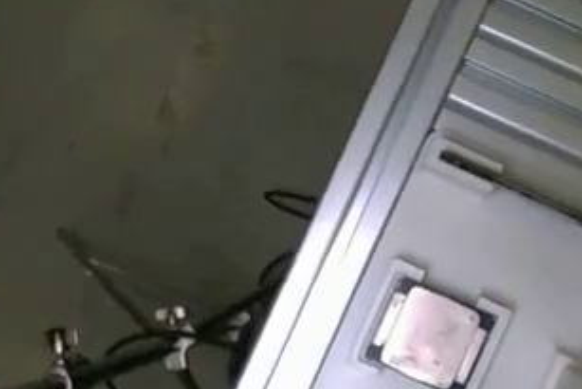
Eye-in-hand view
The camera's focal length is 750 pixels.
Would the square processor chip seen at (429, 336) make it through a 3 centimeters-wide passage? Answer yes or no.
No.
